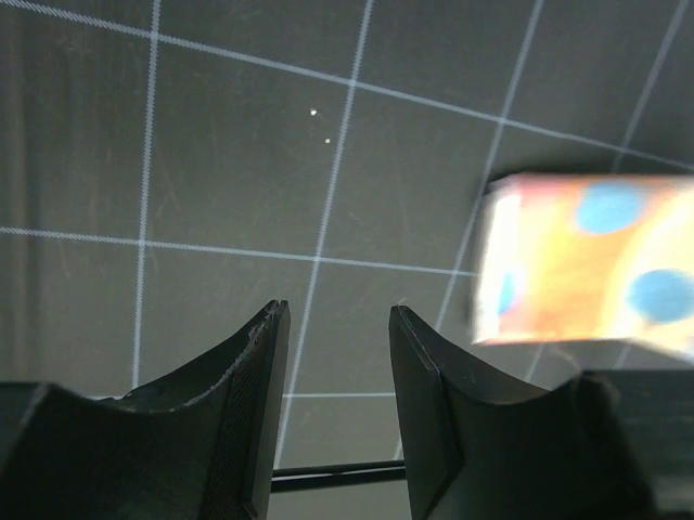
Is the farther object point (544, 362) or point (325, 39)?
point (544, 362)

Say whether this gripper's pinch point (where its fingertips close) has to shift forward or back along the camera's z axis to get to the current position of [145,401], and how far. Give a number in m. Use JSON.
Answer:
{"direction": "back", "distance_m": 0.081}

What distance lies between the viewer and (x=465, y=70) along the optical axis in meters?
0.258

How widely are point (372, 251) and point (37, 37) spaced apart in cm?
20.9

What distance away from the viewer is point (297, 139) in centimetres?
24.5

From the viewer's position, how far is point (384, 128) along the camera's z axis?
25.7 centimetres

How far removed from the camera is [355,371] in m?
0.320

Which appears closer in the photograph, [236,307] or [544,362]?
[236,307]

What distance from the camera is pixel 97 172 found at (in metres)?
0.223

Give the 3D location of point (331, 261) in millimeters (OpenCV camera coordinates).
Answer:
(-11, 0, 281)

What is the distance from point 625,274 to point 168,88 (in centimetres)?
32.2

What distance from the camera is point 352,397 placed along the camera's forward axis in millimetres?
328

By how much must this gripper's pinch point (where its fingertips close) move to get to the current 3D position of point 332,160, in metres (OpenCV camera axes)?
(-0.006, -0.079, 0.107)

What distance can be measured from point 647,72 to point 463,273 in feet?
0.620

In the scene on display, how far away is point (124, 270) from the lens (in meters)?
0.246

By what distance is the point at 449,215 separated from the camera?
0.959 feet

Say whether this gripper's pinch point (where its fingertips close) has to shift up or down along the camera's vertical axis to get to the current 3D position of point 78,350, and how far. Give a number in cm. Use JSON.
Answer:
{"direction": "down", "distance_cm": 3.5}

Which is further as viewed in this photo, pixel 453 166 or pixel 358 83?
pixel 453 166

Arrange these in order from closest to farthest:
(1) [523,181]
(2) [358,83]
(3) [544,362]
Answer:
1. (2) [358,83]
2. (1) [523,181]
3. (3) [544,362]

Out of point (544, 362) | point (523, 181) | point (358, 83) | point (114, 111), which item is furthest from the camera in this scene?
point (544, 362)

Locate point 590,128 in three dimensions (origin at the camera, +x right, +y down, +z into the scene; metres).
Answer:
(0.171, -0.095, 0.298)

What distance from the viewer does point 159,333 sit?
0.266 m

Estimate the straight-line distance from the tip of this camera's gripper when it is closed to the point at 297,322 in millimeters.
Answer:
146

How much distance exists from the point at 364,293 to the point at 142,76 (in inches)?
7.22

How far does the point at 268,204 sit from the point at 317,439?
19.3 cm

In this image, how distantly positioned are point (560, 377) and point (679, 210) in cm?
17.7

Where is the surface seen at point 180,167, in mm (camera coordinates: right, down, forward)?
(-92, -52, 234)
